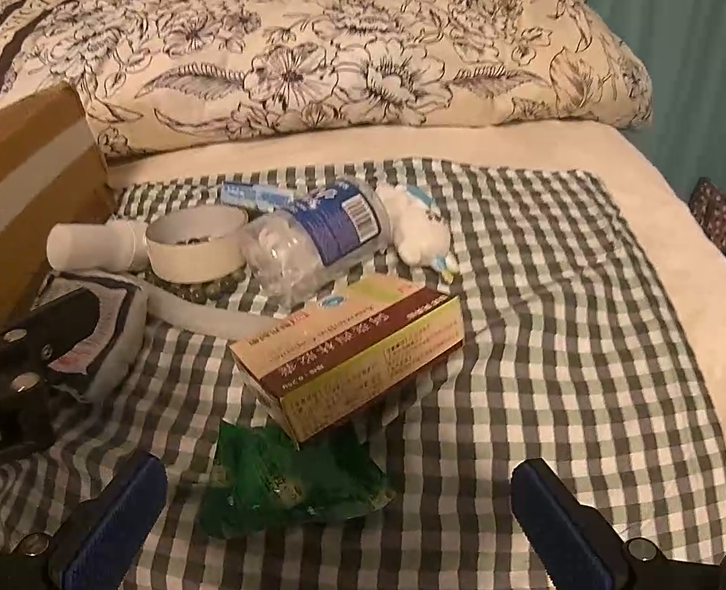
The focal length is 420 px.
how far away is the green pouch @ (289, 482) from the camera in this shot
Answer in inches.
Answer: 6.6 in
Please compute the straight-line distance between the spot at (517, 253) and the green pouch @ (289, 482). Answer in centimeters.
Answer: 22.4 cm
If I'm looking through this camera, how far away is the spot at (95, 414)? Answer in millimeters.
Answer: 215 mm
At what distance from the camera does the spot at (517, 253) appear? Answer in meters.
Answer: 0.293 m
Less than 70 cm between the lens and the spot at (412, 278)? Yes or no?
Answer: Yes
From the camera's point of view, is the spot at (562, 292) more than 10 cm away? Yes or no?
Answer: Yes
